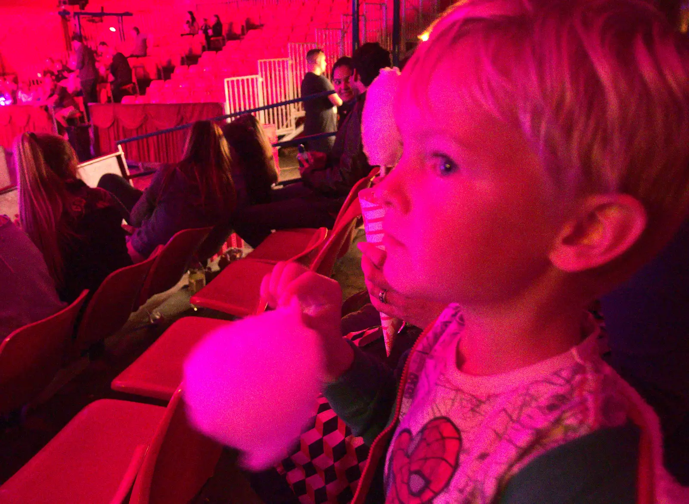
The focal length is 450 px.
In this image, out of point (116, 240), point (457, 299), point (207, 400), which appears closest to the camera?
point (457, 299)

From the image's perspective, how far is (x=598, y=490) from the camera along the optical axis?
0.38m

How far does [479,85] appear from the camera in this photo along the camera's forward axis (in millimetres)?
361

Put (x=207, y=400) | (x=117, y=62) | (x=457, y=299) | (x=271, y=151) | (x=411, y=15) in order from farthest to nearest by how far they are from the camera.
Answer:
(x=117, y=62) > (x=411, y=15) > (x=271, y=151) > (x=207, y=400) > (x=457, y=299)

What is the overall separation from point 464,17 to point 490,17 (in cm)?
3

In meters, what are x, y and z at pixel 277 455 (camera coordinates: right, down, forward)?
(-0.09, 0.27, 0.60)

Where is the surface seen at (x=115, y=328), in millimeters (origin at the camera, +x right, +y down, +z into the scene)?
(-1121, 375, 2195)

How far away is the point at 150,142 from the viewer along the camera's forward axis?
720 cm

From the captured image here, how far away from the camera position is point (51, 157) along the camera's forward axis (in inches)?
87.9

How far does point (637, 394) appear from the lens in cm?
47

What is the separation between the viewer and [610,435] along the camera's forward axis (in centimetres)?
40

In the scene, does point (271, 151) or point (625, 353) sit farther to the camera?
point (271, 151)

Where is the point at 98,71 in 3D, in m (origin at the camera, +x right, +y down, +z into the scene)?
(-5.32, -3.91, 9.72)

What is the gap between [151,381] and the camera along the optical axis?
157cm

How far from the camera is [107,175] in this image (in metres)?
3.45

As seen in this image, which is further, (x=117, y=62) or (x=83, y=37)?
(x=83, y=37)

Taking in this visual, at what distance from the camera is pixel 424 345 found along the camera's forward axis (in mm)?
651

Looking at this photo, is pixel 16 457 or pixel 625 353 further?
pixel 16 457

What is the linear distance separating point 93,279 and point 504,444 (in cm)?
227

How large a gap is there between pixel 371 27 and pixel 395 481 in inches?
332

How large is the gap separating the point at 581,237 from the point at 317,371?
12.7 inches

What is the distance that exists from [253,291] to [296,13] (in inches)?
382

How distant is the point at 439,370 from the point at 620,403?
0.20 meters
